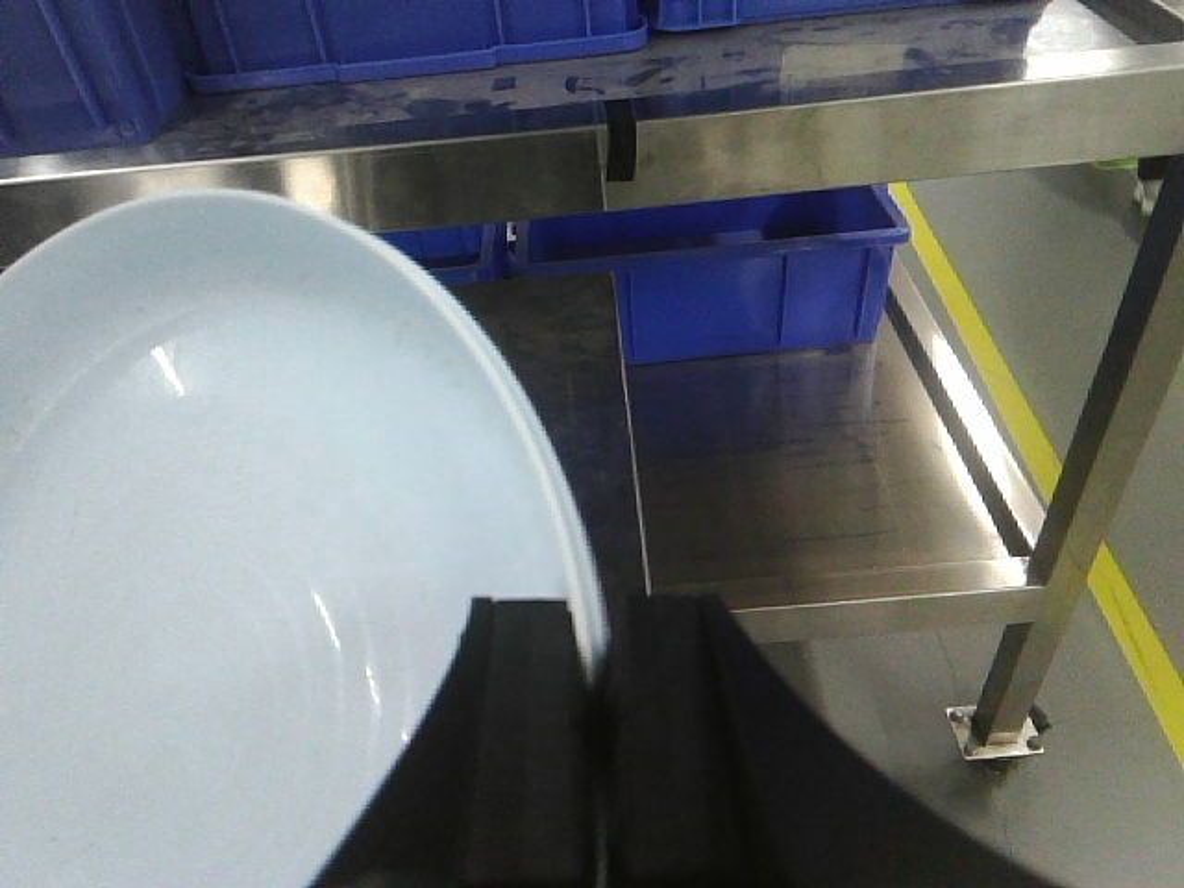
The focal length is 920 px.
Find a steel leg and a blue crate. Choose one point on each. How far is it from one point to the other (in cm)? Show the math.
Steel leg: pixel (1136, 370), depth ~ 70.8 cm
Blue crate: pixel (256, 45), depth ~ 66.4 cm
Offset in the image plane ~ 69.2 cm
Depth offset = 70.8 - 66.4 = 4.4 cm
Distance = sqrt(offset in the image plane**2 + depth offset**2) = sqrt(69.2**2 + 4.4**2) = 69.3 cm
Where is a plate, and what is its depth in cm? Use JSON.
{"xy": [272, 457], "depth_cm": 17.4}
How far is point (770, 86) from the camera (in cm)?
59.0
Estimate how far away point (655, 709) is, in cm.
9.4
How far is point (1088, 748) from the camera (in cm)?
119.9
